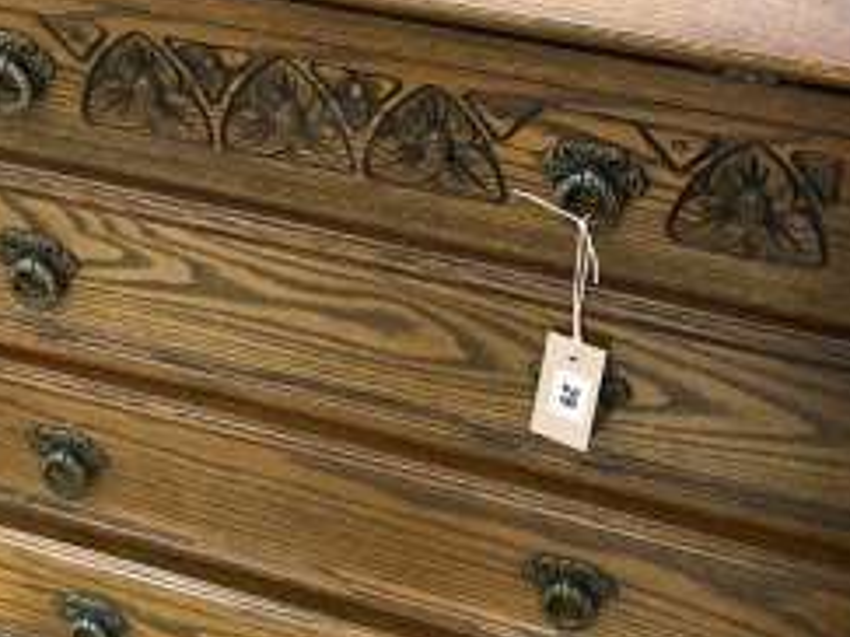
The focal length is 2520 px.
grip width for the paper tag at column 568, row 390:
0.1 feet
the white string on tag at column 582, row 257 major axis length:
0.3 feet
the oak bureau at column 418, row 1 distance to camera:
4.5 feet
